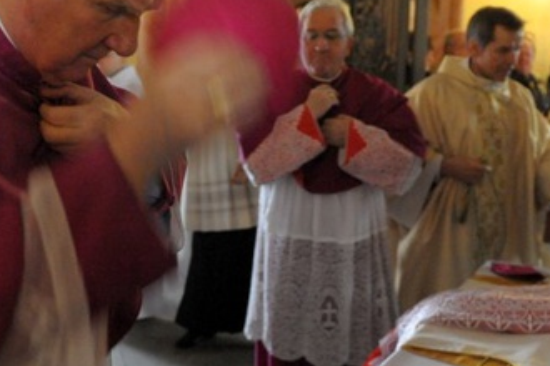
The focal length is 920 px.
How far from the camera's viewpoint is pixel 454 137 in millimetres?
4038

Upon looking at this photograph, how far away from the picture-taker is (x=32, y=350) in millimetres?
1209

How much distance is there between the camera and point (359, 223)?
3.53m

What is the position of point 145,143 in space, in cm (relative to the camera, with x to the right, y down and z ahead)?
(-17, -5, 118)

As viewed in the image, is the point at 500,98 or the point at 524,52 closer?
the point at 500,98

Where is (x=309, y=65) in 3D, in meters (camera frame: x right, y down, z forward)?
(0.13, -0.45, 3.54)

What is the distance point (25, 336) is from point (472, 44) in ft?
10.7

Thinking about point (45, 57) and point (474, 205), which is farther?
point (474, 205)

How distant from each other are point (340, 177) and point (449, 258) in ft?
2.49

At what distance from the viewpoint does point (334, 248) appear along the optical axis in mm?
3520

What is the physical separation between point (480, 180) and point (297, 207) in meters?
0.88

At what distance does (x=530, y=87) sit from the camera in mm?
6875

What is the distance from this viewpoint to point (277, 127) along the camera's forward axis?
11.4 ft

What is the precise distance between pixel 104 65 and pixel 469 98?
1979 mm

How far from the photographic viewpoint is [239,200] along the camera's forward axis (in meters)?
4.86

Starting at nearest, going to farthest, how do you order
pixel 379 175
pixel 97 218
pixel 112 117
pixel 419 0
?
pixel 97 218 < pixel 112 117 < pixel 379 175 < pixel 419 0

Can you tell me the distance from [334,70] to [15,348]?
2.49 m

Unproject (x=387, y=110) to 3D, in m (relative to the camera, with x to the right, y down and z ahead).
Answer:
(0.43, -0.28, 3.61)

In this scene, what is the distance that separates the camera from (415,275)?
404 cm

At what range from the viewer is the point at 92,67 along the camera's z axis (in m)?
1.55

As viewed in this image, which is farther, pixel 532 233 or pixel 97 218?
pixel 532 233

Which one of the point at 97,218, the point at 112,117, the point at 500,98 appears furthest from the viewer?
the point at 500,98

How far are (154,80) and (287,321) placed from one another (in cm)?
248
